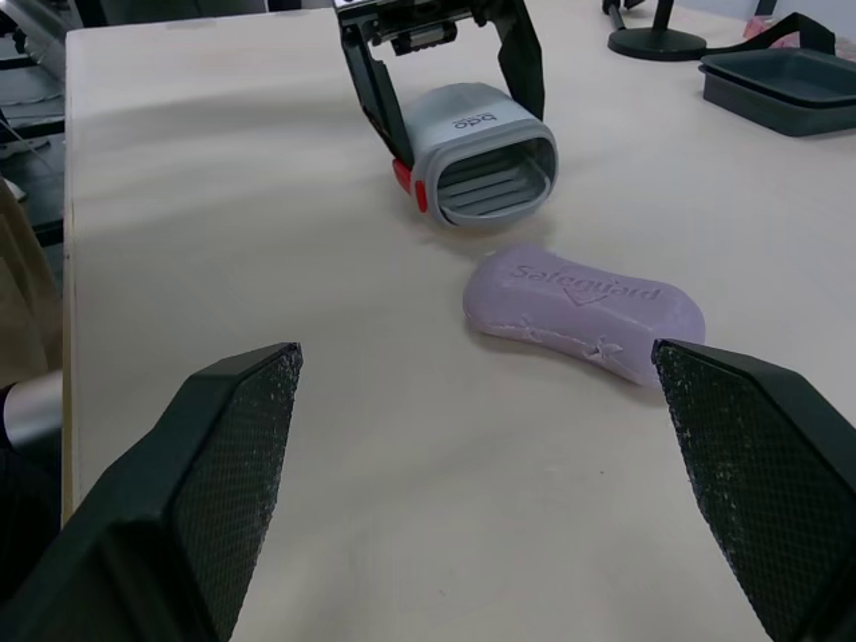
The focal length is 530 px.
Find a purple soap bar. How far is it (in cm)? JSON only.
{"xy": [602, 317], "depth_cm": 18.4}
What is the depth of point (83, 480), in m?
0.158
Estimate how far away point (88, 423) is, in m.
0.178
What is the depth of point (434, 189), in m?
0.243
